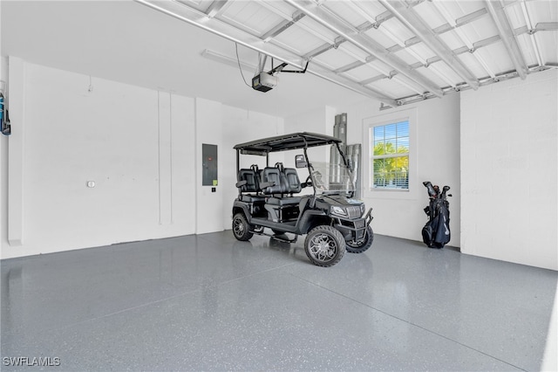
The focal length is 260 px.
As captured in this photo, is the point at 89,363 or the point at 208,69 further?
the point at 208,69

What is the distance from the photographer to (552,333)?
2012 mm

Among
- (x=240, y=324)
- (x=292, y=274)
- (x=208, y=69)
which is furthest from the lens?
(x=208, y=69)

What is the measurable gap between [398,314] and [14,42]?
581cm

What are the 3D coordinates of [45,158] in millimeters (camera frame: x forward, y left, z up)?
(4234, 3873, 456)

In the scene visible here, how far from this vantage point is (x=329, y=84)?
16.2 feet

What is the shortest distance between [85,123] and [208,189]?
265 cm

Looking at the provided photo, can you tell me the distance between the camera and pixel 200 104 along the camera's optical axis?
5949mm

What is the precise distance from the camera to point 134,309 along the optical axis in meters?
2.38

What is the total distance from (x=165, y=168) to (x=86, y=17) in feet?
9.99

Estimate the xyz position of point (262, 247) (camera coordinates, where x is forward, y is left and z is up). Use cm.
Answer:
(470, 30, -113)

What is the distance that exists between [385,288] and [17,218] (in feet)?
17.6

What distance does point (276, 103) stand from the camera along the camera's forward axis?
632 cm

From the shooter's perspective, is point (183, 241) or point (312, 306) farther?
point (183, 241)

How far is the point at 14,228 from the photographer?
3893mm

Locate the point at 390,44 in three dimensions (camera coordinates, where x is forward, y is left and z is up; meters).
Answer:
(3.09, -1.35, 1.71)

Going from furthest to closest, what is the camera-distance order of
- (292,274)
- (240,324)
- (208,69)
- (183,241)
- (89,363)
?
(183,241) → (208,69) → (292,274) → (240,324) → (89,363)

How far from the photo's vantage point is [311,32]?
9.18 ft

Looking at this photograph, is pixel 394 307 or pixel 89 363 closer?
pixel 89 363

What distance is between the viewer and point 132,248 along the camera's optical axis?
463 cm

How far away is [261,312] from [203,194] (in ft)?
13.6

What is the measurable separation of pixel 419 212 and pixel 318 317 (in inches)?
150

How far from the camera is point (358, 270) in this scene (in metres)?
3.46
